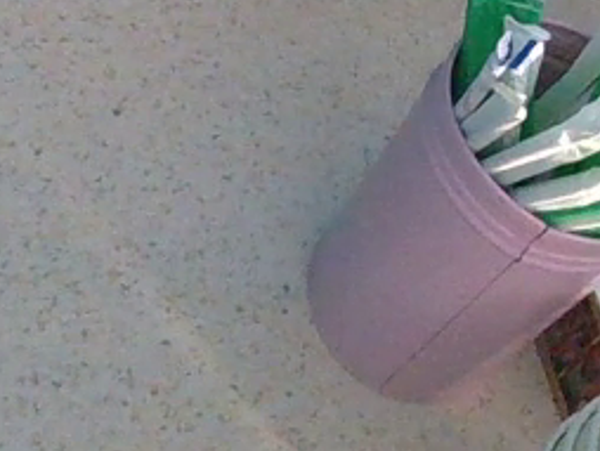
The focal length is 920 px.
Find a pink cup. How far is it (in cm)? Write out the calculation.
Pixel: (433, 263)
Edge pixels: (362, 184), (537, 331)
Span in pixels = sqrt((537 - 362)^2 + (331 - 184)^2) = 229 px
Physical span: about 9.2 cm
Depth = focal length * physical span / span in pixels = 920 * 9.2 / 229 = 37.0 cm
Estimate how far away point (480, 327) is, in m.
0.366
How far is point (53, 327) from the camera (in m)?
0.401
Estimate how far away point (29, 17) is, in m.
0.500
